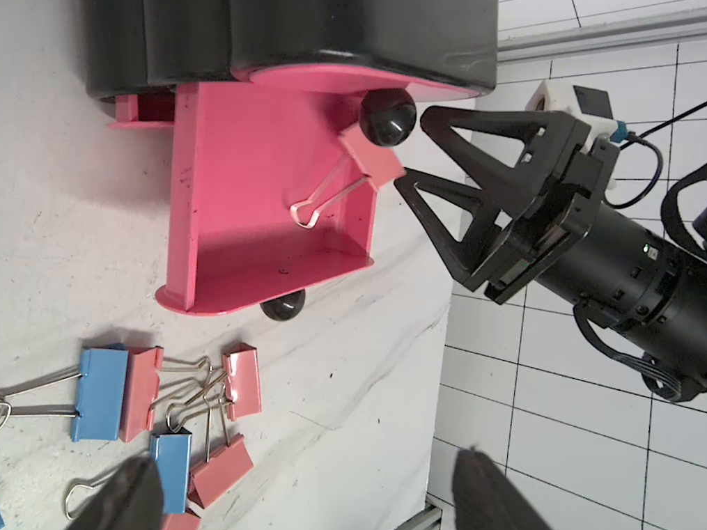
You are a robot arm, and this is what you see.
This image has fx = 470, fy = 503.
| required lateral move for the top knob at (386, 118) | Right |
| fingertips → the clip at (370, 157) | 19.8 cm |
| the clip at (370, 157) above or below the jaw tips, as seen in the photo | Above |
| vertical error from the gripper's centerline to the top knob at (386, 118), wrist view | Up: 1.6 cm |
